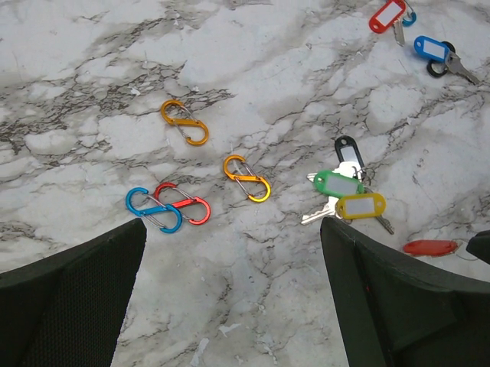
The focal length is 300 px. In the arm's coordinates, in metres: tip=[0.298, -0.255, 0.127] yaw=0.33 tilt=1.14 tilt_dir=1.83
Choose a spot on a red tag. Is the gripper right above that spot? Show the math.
Red tag: at (383, 19)
Where the gripper would land: (217, 243)
Offset right in the image ~ 0.180 m
Offset up in the image ~ 0.249 m
Image right, in the arm's axes = (cos(yaw), sin(yaw)) = (cos(0.33), sin(0.33)) = (0.946, 0.324)
Image up, in the arm's axes = (-sin(yaw), cos(yaw)) = (-0.324, 0.946)
Move = offset right * image right + offset up * image up = 0.180 * (0.946, 0.324) + 0.249 * (-0.324, 0.946) = (0.090, 0.294) m
New position = tip + move = (0.298, -0.255) + (0.090, 0.294) = (0.388, 0.039) m
Length of the move = sqrt(0.090**2 + 0.294**2) = 0.307 m
Lined up (within 0.02 m)? 0.307 >= 0.02, so no
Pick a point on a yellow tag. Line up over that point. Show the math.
Yellow tag: at (363, 206)
Where the gripper would land: (217, 243)
Offset right in the image ~ 0.134 m
Offset up in the image ~ 0.034 m
Image right, in the arm's axes = (cos(yaw), sin(yaw)) = (cos(0.33), sin(0.33)) = (0.946, 0.324)
Image up, in the arm's axes = (-sin(yaw), cos(yaw)) = (-0.324, 0.946)
Move = offset right * image right + offset up * image up = 0.134 * (0.946, 0.324) + 0.034 * (-0.324, 0.946) = (0.116, 0.076) m
New position = tip + move = (0.298, -0.255) + (0.116, 0.076) = (0.414, -0.179) m
Length of the move = sqrt(0.116**2 + 0.076**2) = 0.139 m
Lined up before the move (within 0.02 m)? 0.139 >= 0.02, so no
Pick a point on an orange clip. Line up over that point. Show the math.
Orange clip: at (193, 121)
Where the gripper would land: (217, 243)
Offset right in the image ~ -0.025 m
Offset up in the image ~ 0.107 m
Image right, in the arm's axes = (cos(yaw), sin(yaw)) = (cos(0.33), sin(0.33)) = (0.946, 0.324)
Image up, in the arm's axes = (-sin(yaw), cos(yaw)) = (-0.324, 0.946)
Move = offset right * image right + offset up * image up = -0.025 * (0.946, 0.324) + 0.107 * (-0.324, 0.946) = (-0.058, 0.093) m
New position = tip + move = (0.298, -0.255) + (-0.058, 0.093) = (0.240, -0.162) m
Length of the move = sqrt((-0.058)**2 + 0.093**2) = 0.110 m
Lined up before the move (within 0.02 m)? 0.110 >= 0.02, so no
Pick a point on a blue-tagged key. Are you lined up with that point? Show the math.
Blue-tagged key: at (427, 47)
Where the gripper would land: (217, 243)
Offset right in the image ~ 0.224 m
Offset up in the image ~ 0.212 m
Image right, in the arm's axes = (cos(yaw), sin(yaw)) = (cos(0.33), sin(0.33)) = (0.946, 0.324)
Image up, in the arm's axes = (-sin(yaw), cos(yaw)) = (-0.324, 0.946)
Move = offset right * image right + offset up * image up = 0.224 * (0.946, 0.324) + 0.212 * (-0.324, 0.946) = (0.143, 0.273) m
New position = tip + move = (0.298, -0.255) + (0.143, 0.273) = (0.441, 0.018) m
Length of the move = sqrt(0.143**2 + 0.273**2) = 0.308 m
Lined up (within 0.02 m)? 0.308 >= 0.02, so no
